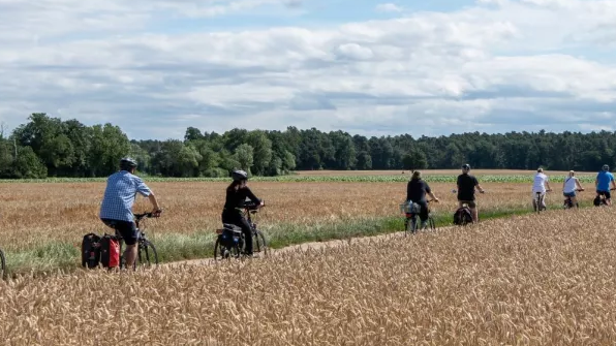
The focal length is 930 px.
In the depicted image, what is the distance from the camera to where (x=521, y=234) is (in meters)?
18.5

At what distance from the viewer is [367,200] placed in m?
47.7

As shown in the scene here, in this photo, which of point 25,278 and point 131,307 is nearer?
point 131,307

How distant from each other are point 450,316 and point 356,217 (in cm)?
2412

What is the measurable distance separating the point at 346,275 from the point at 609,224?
1238 cm

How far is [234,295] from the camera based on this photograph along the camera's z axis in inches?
367

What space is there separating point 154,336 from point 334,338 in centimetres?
139

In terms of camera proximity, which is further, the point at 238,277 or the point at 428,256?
the point at 428,256

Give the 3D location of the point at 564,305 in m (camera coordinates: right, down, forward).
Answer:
(2.42, 1.25, 8.88)

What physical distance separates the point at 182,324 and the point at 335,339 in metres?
1.27

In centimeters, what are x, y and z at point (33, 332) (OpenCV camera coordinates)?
(-213, 124, 724)

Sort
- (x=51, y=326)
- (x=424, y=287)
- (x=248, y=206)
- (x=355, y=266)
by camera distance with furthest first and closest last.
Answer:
(x=248, y=206) > (x=355, y=266) > (x=424, y=287) > (x=51, y=326)

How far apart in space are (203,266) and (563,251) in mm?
6063

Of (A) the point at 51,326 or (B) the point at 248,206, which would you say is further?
(B) the point at 248,206

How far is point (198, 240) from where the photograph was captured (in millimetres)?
21035

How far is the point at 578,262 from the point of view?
13016 mm

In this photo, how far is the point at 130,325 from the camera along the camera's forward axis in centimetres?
752

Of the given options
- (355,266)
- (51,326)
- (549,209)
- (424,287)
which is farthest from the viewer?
(549,209)

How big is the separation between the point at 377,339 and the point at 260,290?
2.68 m

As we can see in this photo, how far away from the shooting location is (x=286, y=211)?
125ft

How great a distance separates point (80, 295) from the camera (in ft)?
30.6

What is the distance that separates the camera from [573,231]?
64.6ft

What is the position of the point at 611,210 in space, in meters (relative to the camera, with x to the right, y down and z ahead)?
(9.53, 1.17, 29.63)
